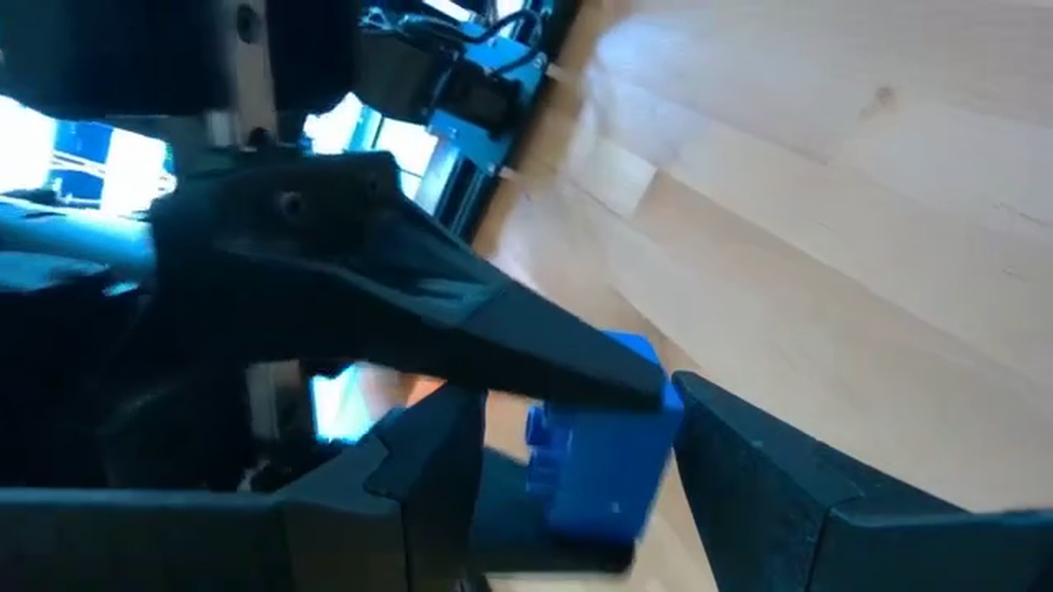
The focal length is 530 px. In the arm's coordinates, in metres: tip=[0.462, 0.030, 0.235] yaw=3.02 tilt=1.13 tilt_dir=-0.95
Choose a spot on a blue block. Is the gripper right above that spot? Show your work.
Blue block: pixel (601, 453)
Going straight down, the gripper lands at: (988, 455)
Gap right in the picture ≈ 0.001 m
Gap up in the picture ≈ -0.011 m
Picture right, in the arm's axes = (cos(yaw), sin(yaw)) = (cos(3.02), sin(3.02)) = (-0.993, 0.121)
Picture up, in the arm's axes = (-sin(yaw), cos(yaw)) = (-0.121, -0.993)
Move = gap right × picture right + gap up × picture up = 0.001 × (-0.993, 0.121) + (-0.011) × (-0.121, -0.993) = (0.000, 0.011) m
Target = tip + move = (0.462, 0.030) + (0.000, 0.011) = (0.462, 0.041) m
Length of the move = √(0.000² + 0.011²) = 0.011 m
Lined up (within 0.02 m)? 0.011 < 0.02, so yes
